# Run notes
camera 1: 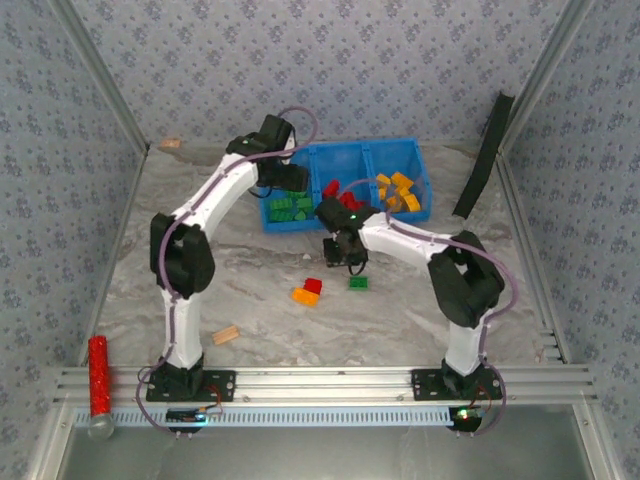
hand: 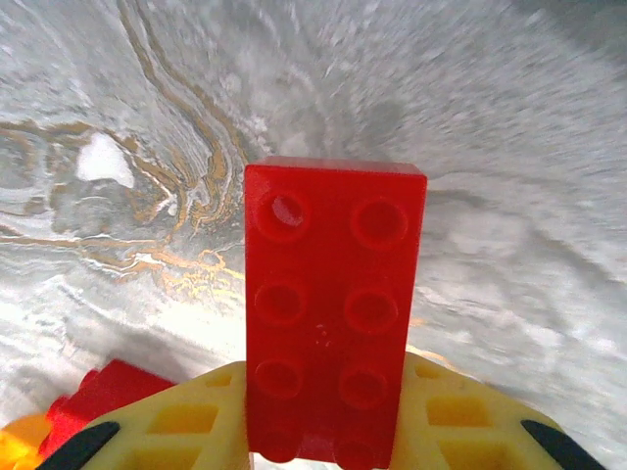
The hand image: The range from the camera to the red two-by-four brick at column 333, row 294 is 7.1 centimetres.
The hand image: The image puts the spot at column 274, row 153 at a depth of 12.7 centimetres.
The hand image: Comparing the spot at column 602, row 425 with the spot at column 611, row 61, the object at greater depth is the spot at column 602, row 425.
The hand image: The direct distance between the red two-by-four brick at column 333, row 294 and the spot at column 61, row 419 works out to 11.1 centimetres.
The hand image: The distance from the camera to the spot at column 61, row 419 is 12.2 centimetres.
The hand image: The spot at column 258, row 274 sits 7.1 centimetres from the camera.
